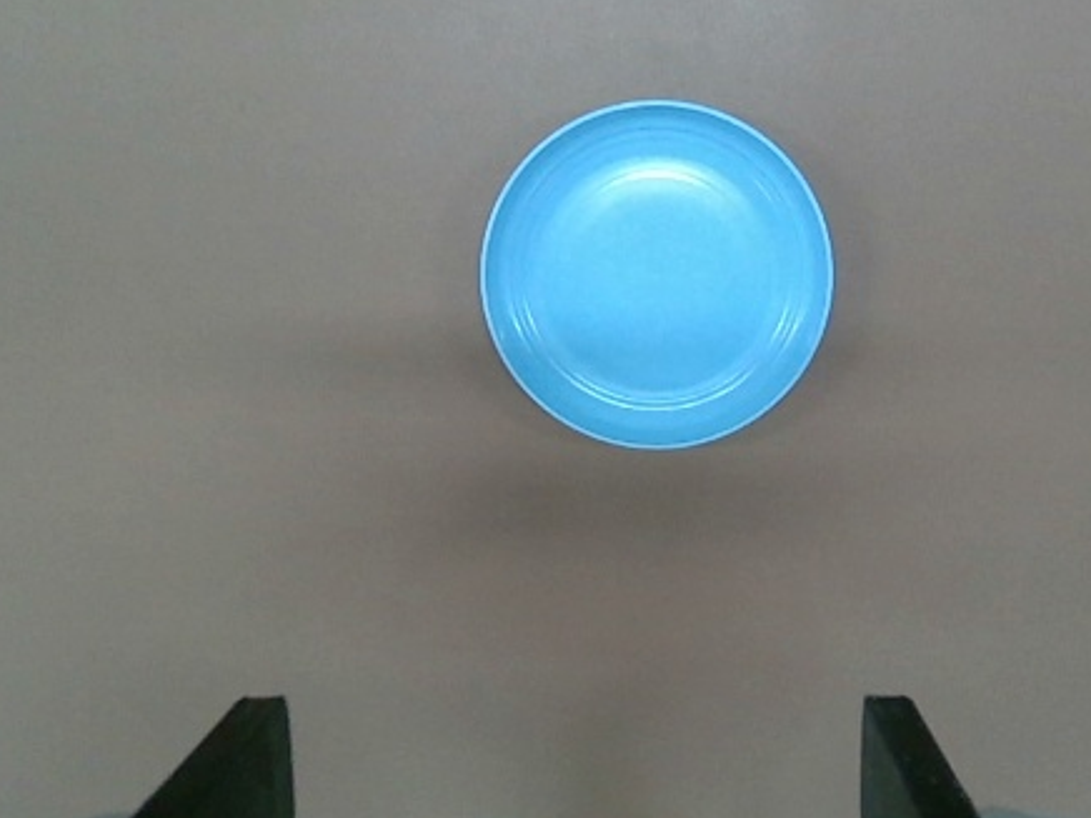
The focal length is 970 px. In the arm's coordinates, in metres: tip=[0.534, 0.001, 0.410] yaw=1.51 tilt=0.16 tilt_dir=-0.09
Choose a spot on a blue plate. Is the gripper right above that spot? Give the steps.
Blue plate: at (659, 253)
Spot straight below the gripper: (626, 282)
Gap right in the image: about 0.019 m
Gap up in the image: about 0.016 m
Image right, in the arm's axes = (cos(yaw), sin(yaw)) = (cos(1.51), sin(1.51)) = (0.061, 0.998)
Image up, in the arm's axes = (-sin(yaw), cos(yaw)) = (-0.998, 0.061)
Move = gap right * image right + gap up * image up = 0.019 * (0.061, 0.998) + 0.016 * (-0.998, 0.061) = (-0.015, 0.020) m
Target = tip + move = (0.534, 0.001) + (-0.015, 0.020) = (0.519, 0.021) m
Length of the move = sqrt((-0.015)^2 + 0.020^2) = 0.025 m
Lined up (within 0.02 m)? 0.025 >= 0.02, so no
